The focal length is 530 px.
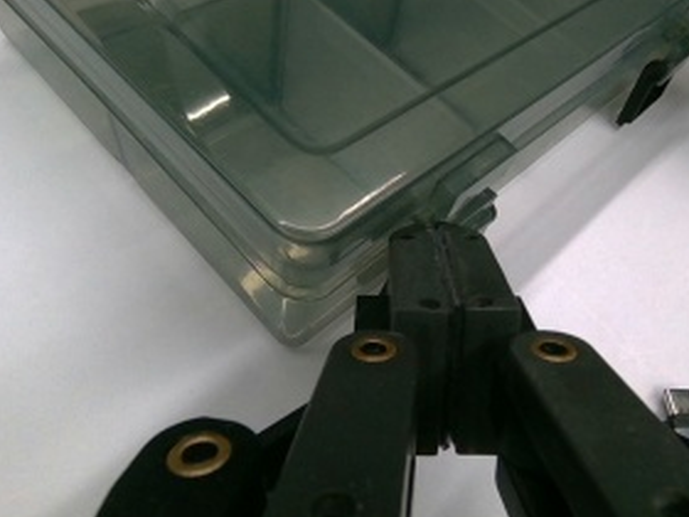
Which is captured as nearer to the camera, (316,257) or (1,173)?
(316,257)

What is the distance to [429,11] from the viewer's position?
0.520 feet

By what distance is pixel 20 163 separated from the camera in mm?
140

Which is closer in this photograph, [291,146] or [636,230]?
[291,146]

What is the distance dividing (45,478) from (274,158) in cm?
7.5

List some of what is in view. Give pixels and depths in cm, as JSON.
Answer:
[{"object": "smoky translucent plastic compartment box", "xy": [281, 84], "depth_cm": 14.6}]

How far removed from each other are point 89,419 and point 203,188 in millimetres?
54

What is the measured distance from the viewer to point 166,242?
0.135 meters

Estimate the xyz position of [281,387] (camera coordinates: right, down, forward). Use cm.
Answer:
(-1.3, 2.9, 11.9)

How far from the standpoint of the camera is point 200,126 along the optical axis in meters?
0.089

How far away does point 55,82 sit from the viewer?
0.145 m

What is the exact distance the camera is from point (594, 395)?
5.8cm

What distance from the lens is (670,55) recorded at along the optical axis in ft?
0.528

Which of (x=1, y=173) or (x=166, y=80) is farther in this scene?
(x=1, y=173)

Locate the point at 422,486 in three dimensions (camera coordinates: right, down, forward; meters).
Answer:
(0.017, 0.049, 0.112)

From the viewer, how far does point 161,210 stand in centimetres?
13.9

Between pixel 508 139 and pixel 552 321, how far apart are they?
0.055 metres

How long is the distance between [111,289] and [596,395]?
0.106 meters
